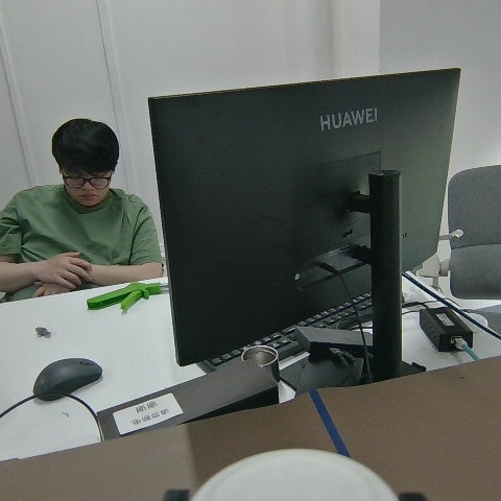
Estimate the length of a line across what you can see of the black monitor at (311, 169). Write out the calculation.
Real size ≈ 31.4 cm
Edge pixels: (303, 83), (326, 309)
Apparent size = sqrt((326 - 303)^2 + (309 - 83)^2) = 227 px
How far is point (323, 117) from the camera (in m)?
0.592
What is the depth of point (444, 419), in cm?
50.9
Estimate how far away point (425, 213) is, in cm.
80.4
